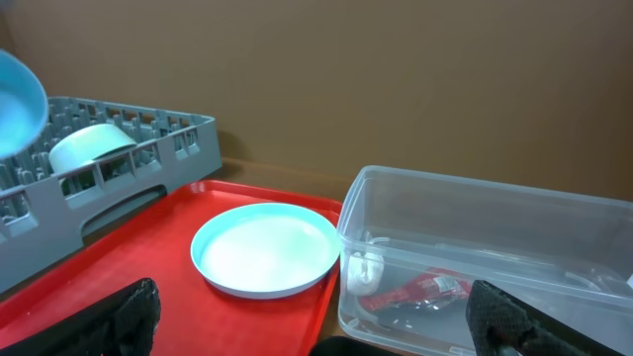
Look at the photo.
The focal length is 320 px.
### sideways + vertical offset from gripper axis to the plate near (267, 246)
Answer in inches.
2.4 left, then 7.3 down

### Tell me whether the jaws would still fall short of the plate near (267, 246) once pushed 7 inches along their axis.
yes

